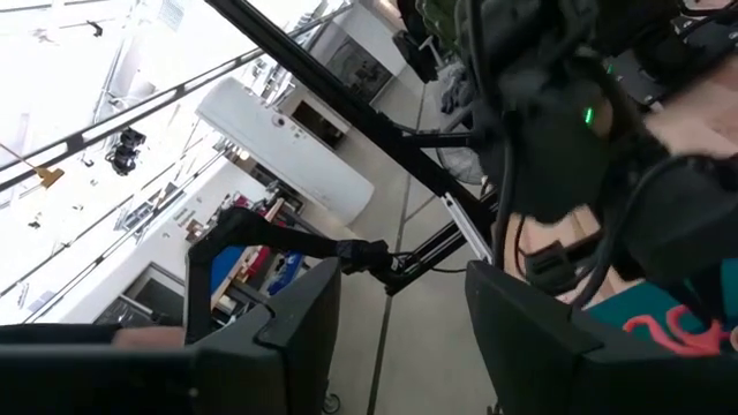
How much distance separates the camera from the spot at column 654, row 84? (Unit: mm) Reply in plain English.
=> Looking through the camera, the spot at column 654, row 84 is about 537 mm away.
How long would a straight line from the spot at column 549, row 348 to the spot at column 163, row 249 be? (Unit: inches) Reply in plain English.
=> The spot at column 549, row 348 and the spot at column 163, row 249 sit about 211.6 in from each other.
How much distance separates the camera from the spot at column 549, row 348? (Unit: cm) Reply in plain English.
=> Measured from the camera, the spot at column 549, row 348 is 6.5 cm away.
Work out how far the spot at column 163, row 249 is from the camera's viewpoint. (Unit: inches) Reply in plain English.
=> Along the camera's viewing axis, the spot at column 163, row 249 is 185.9 in out.
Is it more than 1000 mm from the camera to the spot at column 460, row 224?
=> no
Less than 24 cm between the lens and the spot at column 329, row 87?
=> no
